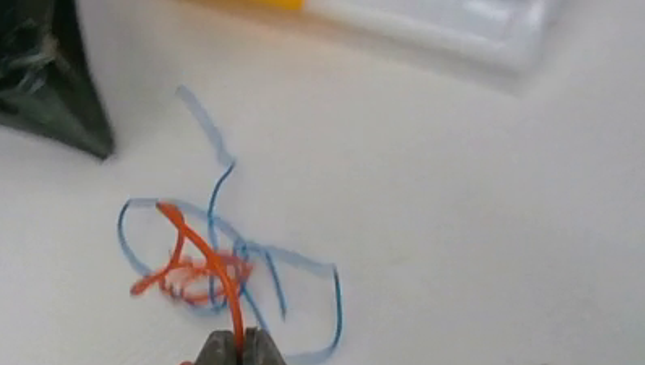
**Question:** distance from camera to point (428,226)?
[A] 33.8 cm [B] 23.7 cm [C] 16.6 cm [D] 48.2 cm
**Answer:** A

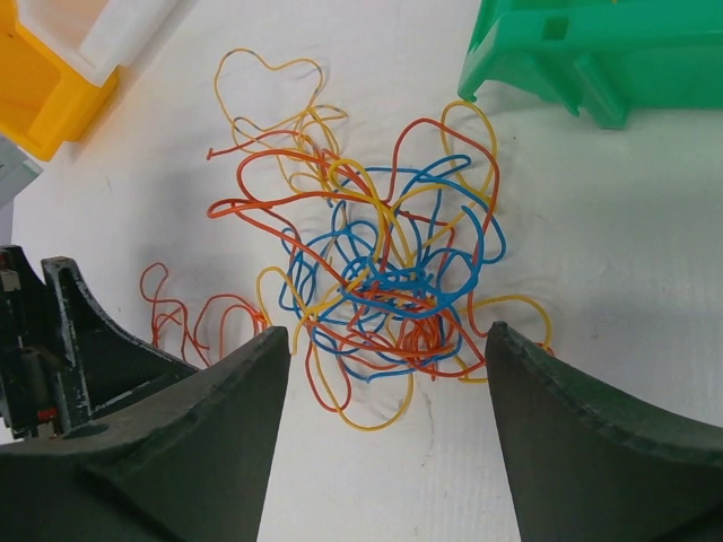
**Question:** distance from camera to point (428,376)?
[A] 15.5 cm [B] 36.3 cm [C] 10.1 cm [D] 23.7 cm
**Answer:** D

